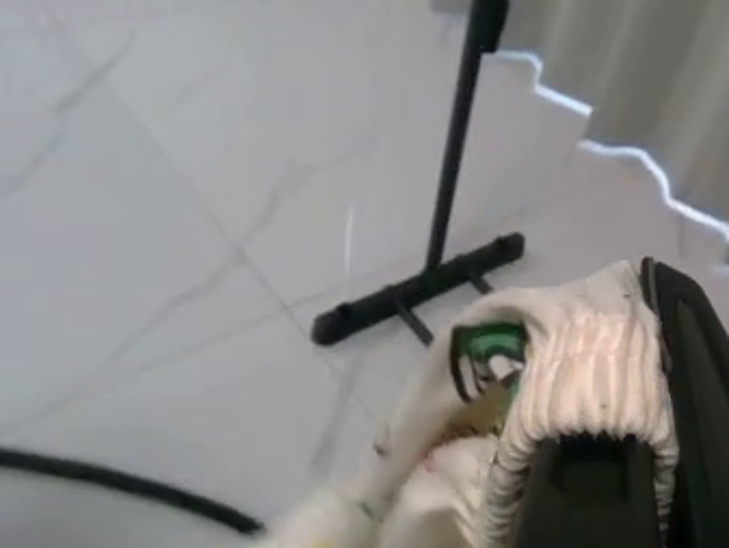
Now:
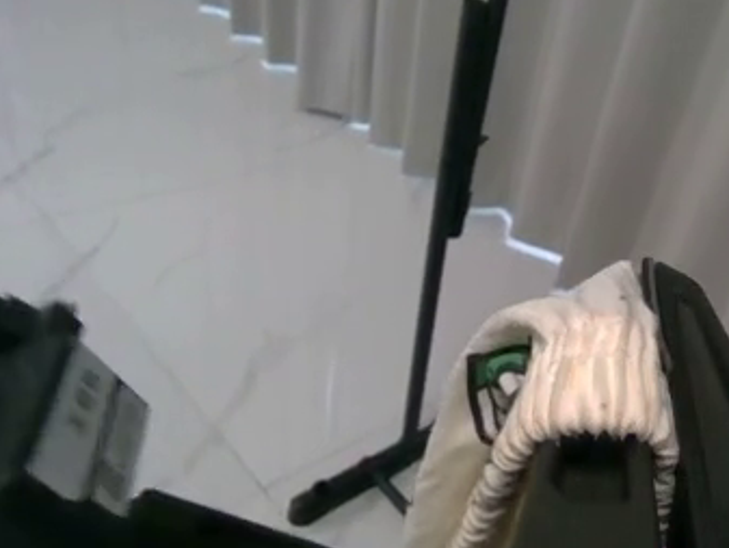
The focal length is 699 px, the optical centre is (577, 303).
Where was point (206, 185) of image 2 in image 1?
[225, 6]
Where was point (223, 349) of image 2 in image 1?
[245, 173]
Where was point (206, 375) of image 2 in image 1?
[229, 197]
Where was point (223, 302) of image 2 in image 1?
[245, 126]
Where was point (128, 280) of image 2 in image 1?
[147, 96]
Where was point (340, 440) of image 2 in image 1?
[362, 270]
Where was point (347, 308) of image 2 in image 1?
[370, 143]
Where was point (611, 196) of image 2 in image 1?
[649, 41]
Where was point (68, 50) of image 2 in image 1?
out of view
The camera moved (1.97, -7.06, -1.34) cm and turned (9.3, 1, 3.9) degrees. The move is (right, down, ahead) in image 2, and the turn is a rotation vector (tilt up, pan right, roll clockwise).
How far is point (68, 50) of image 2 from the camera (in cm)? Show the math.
Same point in image 1: out of view, so can't triangulate
Depth by eye ≈ 180.2 cm
